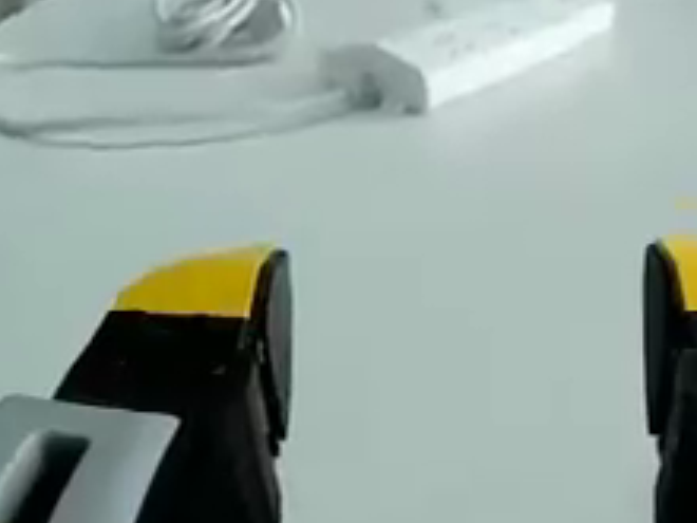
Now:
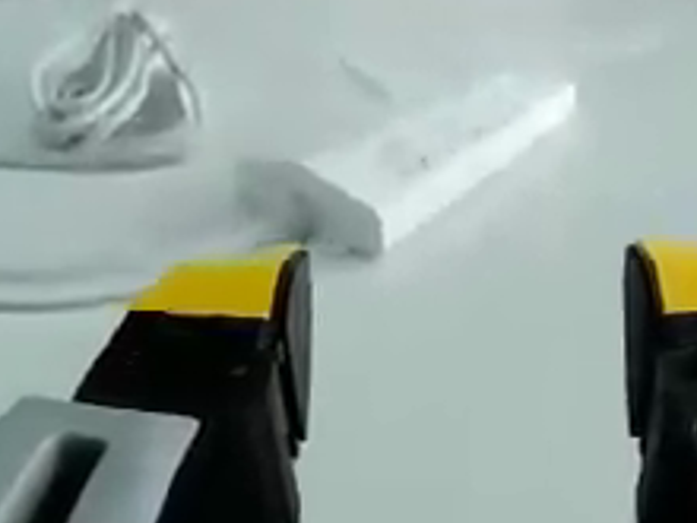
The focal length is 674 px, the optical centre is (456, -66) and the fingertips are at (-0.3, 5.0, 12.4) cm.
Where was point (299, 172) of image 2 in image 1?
[371, 52]
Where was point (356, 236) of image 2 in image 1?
[411, 98]
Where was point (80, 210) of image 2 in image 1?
[195, 89]
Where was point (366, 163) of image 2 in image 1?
[426, 42]
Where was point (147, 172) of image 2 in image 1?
[248, 67]
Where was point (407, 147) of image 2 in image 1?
[459, 37]
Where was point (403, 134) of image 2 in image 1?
[458, 29]
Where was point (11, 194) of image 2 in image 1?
[135, 82]
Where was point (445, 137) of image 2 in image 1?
[493, 33]
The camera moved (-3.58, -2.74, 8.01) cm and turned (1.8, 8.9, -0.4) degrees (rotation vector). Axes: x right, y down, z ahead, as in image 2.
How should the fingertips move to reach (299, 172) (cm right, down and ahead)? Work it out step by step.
In image 1: (371, 52)
Lens distortion: too large to triangulate
Estimated depth: about 27.1 cm
Right of the camera: about -6.7 cm
Down from the camera: about 10.2 cm
From the fingertips = (right, down, depth) - fingertips = (-6.7, 10.2, 27.1) - (-0.3, 5.0, 12.4) = (-6.4, 5.2, 14.7) cm
Between the fingers? no
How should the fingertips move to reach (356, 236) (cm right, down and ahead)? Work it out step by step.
In image 1: (411, 98)
Lens distortion: too large to triangulate
Estimated depth: about 25.6 cm
Right of the camera: about -4.1 cm
Down from the camera: about 12.4 cm
From the fingertips = (right, down, depth) - fingertips = (-4.1, 12.4, 25.6) - (-0.3, 5.0, 12.4) = (-3.8, 7.4, 13.2) cm
Between the fingers? no
